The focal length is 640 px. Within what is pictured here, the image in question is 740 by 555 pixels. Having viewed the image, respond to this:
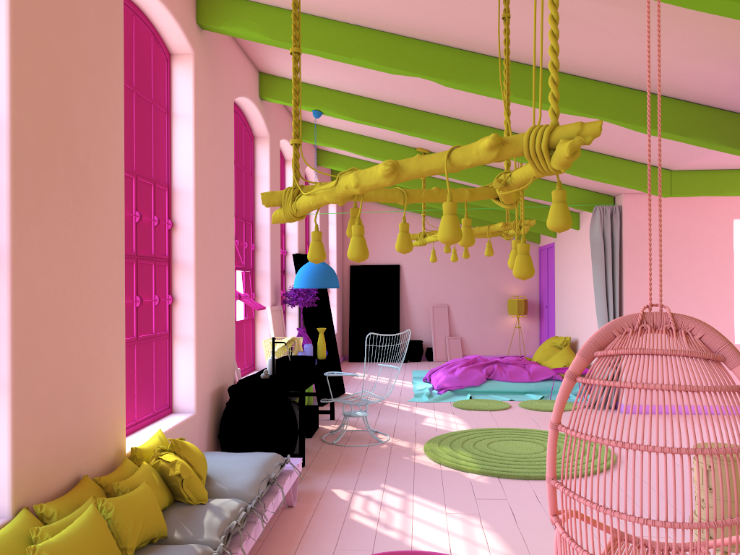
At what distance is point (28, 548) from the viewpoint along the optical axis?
241cm

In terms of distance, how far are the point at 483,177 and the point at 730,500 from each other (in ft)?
23.5

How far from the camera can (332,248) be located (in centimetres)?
1385

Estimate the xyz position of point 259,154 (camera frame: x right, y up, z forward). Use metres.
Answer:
(-1.34, 1.58, 7.73)

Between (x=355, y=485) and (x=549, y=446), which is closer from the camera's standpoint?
(x=549, y=446)

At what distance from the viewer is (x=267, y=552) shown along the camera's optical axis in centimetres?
414

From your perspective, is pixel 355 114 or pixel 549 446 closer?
pixel 549 446

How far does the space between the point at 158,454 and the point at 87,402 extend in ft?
1.82

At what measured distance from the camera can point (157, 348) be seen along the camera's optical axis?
193 inches

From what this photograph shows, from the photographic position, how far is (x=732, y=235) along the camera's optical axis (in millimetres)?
8420

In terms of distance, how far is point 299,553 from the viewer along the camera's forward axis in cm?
411

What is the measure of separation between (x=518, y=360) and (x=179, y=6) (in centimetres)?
833

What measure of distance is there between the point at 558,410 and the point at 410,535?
7.57ft

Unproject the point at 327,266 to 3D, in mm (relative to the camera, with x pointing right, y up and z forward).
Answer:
(-470, 207, 7123)

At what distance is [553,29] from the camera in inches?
96.4

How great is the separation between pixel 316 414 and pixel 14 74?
18.0ft

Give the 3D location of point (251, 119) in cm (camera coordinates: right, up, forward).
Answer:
(-137, 191, 741)

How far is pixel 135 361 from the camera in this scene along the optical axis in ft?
14.8

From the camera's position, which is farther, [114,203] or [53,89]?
[114,203]

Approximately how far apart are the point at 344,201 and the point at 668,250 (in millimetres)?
6742

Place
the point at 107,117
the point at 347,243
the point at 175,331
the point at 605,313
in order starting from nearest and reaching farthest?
the point at 107,117, the point at 175,331, the point at 605,313, the point at 347,243

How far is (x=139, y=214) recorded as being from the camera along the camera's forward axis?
177 inches

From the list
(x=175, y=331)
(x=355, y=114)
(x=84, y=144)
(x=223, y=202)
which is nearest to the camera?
(x=84, y=144)
